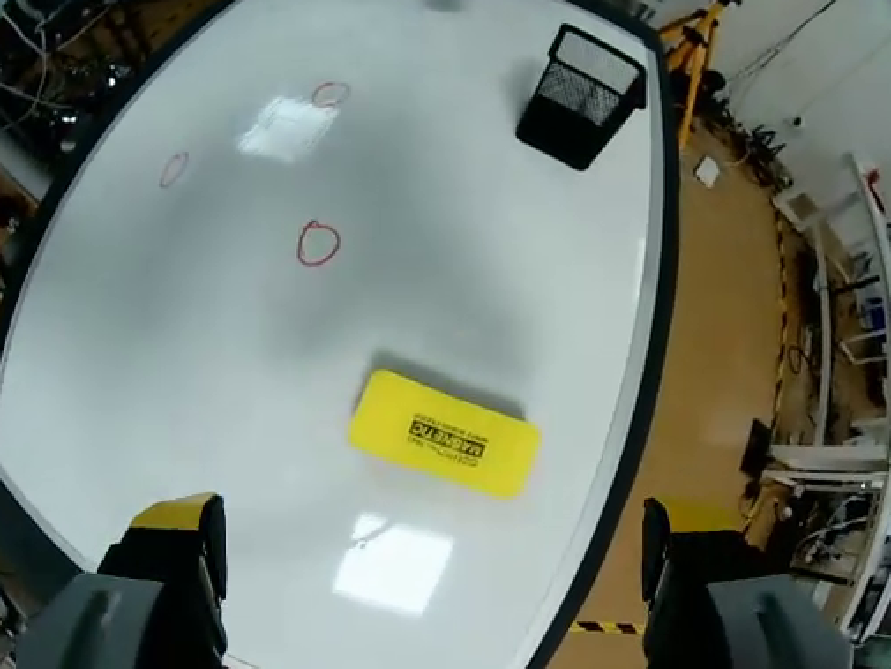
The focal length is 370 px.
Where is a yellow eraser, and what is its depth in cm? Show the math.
Pixel: (408, 422)
Edges: (430, 473), (458, 400)
Apparent size = √((458 − 430)² + (473 − 400)²) = 78 px
Real size ≈ 4.5 cm
Depth = focal length × real size ÷ apparent size = 370 × 4.5 ÷ 78 = 21.3 cm
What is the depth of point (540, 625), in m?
0.218
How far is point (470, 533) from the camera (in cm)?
22.7
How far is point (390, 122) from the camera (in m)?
0.275
